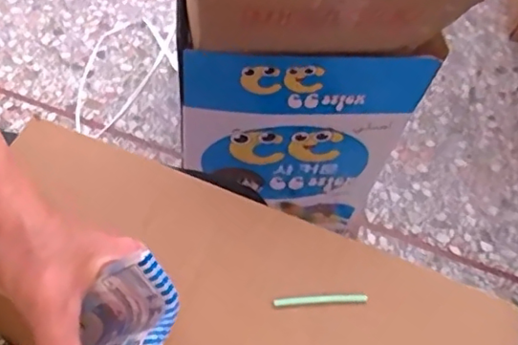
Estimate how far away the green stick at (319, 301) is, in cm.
38.6
